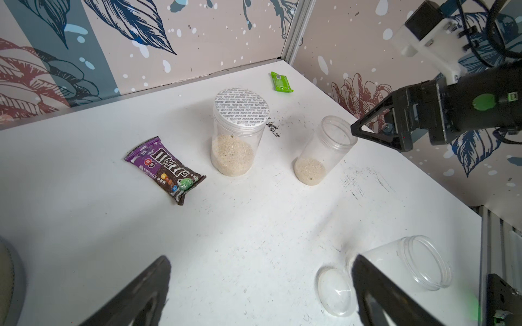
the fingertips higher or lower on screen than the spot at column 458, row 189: Lower.
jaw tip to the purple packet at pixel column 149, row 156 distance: 280mm.
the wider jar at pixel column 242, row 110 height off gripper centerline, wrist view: Up 27mm.
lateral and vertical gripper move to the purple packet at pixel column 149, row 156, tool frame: Left 181mm, then down 45mm.
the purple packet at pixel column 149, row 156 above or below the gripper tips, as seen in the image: Above.
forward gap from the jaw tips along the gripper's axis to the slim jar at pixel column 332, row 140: 202mm.
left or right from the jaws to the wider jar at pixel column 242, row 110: Left.
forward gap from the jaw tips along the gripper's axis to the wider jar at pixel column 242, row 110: 204mm.
